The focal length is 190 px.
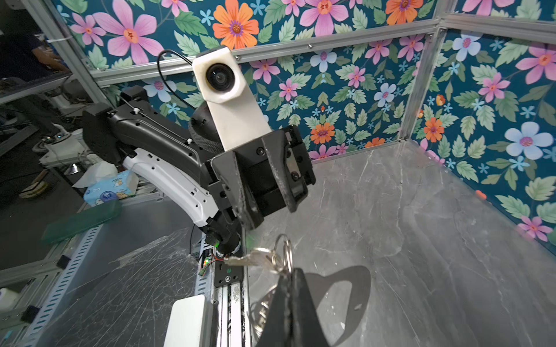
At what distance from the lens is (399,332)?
1.268ft

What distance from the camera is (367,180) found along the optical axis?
684 millimetres

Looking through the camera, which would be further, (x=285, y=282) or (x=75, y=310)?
(x=75, y=310)

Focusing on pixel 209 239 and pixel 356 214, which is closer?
pixel 209 239

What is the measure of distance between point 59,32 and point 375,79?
870mm

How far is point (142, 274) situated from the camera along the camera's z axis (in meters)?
0.513

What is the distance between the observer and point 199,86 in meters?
0.159

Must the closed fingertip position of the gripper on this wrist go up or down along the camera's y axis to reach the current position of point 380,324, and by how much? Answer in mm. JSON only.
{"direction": "down", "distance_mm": 250}

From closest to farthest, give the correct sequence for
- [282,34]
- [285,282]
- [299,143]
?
[285,282], [299,143], [282,34]

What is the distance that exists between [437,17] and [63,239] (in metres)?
1.344

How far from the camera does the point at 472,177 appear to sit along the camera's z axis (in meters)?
0.631

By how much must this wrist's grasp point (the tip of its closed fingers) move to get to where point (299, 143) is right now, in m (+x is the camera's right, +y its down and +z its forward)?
(0.010, -0.074, 0.113)

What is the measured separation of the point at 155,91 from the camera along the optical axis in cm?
57.0

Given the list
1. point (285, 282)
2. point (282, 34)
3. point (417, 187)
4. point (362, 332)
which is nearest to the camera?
point (285, 282)

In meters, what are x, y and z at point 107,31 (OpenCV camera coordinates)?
(-0.446, -0.307, 0.472)

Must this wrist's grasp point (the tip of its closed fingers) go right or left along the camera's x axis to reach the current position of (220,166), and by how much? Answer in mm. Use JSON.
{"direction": "left", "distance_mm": 55}

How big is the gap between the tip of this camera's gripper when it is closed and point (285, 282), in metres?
0.013

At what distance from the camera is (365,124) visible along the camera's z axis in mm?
820

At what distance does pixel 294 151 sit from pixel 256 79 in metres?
0.500

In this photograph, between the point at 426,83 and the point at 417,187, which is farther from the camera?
the point at 426,83

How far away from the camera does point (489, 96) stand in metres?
0.544

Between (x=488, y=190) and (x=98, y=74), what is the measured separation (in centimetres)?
112.9

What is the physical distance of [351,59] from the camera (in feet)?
2.130

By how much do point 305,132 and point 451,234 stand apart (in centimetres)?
53.9

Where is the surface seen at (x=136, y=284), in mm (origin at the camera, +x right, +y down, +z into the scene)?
(-394, 280, 494)

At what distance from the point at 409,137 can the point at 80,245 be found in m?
1.243

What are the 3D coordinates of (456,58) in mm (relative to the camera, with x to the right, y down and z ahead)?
(515, -320, 612)
